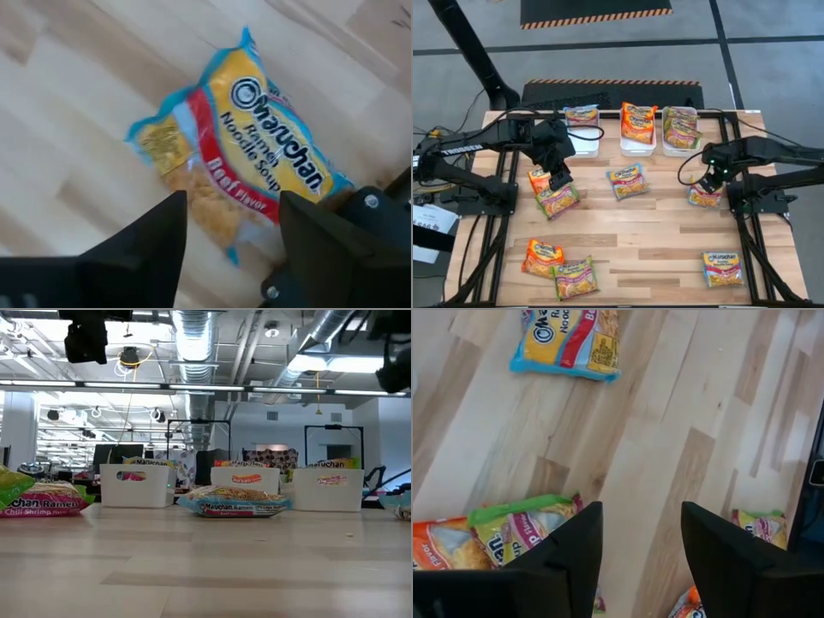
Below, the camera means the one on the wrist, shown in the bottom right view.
If we only count the gripper's forward direction, how far is the green-edged packet at (519,523) from the fingertips? -> 13.4 cm
Looking at the image, is the green-edged packet at (519,523) situated on the gripper's left or right? -> Left
